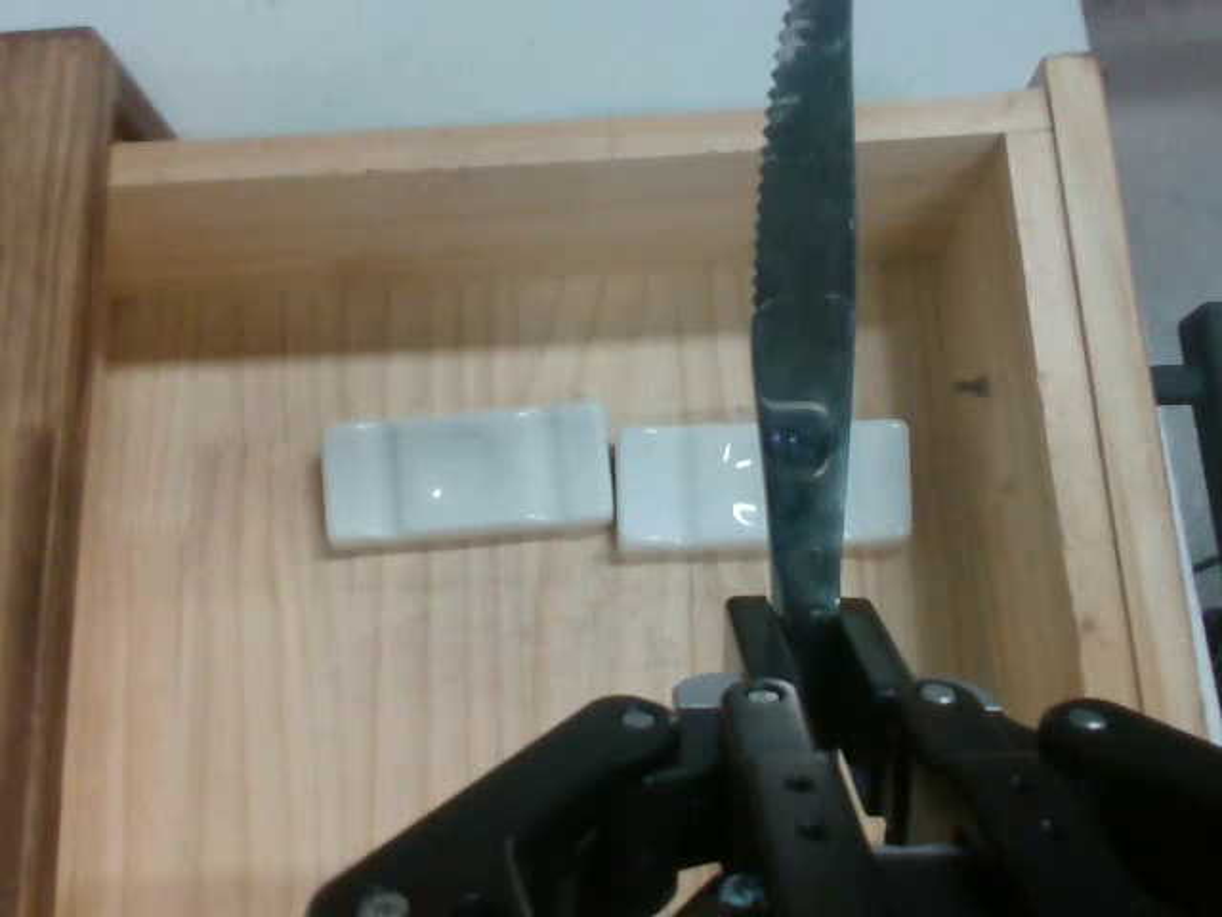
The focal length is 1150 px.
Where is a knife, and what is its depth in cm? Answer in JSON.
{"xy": [802, 304], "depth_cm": 16.3}
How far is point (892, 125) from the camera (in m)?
0.378
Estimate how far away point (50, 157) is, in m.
0.371
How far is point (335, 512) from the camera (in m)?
0.421
